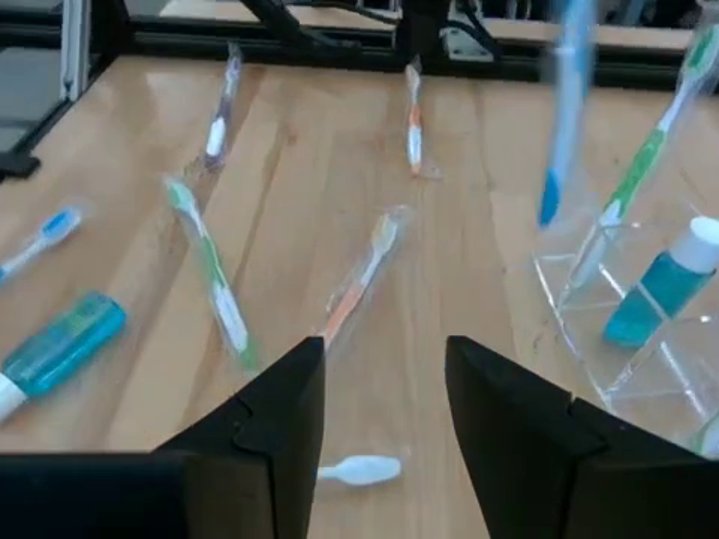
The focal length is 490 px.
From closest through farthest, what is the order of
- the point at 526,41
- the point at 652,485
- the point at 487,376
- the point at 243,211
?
the point at 652,485
the point at 487,376
the point at 243,211
the point at 526,41

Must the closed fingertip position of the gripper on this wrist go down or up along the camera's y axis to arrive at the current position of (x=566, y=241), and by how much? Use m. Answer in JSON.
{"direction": "up", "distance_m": 0.041}

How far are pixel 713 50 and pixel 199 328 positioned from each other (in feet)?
1.16

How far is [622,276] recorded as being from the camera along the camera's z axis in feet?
1.19

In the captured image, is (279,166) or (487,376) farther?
(279,166)

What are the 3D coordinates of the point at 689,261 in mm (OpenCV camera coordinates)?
(171, -4, 256)

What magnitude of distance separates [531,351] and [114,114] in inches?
17.62

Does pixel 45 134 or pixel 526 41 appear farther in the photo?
pixel 526 41

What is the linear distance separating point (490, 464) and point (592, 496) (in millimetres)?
28

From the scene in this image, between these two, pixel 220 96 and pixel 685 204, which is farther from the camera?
pixel 220 96

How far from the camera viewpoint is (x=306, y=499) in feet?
0.27

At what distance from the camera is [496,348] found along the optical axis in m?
0.31

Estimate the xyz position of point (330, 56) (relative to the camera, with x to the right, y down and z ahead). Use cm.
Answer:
(-3.4, -24.7, 55.7)

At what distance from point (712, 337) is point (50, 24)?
0.75 metres

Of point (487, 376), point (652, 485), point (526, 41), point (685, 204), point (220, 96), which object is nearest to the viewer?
point (652, 485)

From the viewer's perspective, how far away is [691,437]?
27.9cm

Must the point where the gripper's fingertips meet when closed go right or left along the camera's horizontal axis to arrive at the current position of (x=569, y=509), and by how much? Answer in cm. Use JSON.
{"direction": "right", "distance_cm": 2.0}

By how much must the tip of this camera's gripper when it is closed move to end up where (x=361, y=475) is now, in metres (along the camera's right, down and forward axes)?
(-0.005, 0.084, 0.132)

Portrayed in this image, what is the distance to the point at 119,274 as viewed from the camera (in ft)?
1.10

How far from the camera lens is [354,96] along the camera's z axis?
524mm

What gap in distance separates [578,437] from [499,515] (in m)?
0.03

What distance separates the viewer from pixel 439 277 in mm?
352

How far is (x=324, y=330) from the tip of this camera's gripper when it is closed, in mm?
209

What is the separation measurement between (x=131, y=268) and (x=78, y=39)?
0.31m

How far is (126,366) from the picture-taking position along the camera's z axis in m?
0.29

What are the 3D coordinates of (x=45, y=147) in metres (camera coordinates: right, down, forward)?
(-0.293, -0.114, 0.436)

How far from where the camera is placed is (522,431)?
7.1 centimetres
